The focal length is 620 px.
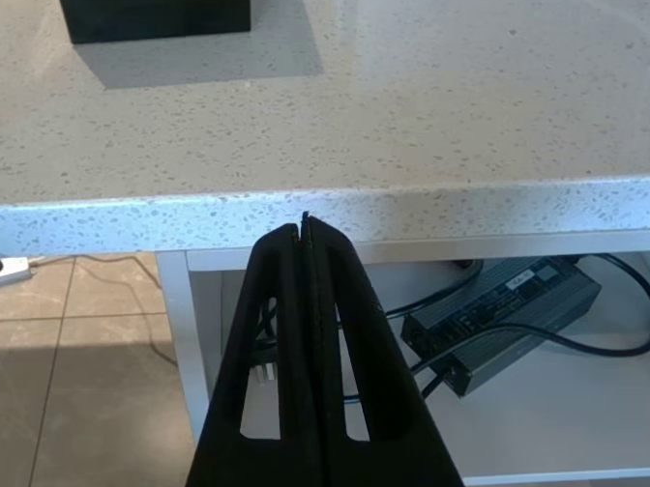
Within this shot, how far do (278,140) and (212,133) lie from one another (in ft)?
0.125

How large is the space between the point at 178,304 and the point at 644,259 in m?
0.683

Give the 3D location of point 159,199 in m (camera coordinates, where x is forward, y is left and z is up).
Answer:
(0.314, 0.085, 0.023)

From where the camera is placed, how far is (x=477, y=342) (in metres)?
0.658

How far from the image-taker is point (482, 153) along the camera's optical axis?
357 mm

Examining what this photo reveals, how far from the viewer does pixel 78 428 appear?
1.066 m

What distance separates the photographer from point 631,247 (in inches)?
15.36

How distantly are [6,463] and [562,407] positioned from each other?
35.39 inches

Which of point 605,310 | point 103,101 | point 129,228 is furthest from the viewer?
point 605,310

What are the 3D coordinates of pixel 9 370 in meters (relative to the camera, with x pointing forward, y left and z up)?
(1.135, 0.609, -0.245)

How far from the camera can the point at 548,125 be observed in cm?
37.9

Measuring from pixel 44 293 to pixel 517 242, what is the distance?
1133mm

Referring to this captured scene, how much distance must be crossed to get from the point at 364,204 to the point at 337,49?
0.144 m

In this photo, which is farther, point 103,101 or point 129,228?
point 103,101

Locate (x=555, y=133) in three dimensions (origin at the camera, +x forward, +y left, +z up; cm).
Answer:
(37.3, -12.9, 6.2)

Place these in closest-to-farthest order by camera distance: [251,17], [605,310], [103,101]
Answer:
[103,101] → [251,17] → [605,310]

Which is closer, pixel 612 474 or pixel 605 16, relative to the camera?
pixel 605 16

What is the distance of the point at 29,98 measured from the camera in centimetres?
37.4

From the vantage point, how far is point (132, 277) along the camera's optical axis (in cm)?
128.7

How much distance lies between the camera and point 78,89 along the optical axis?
38.3 centimetres

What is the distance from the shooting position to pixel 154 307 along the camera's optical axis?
125.0 centimetres

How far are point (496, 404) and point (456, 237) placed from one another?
0.378 meters
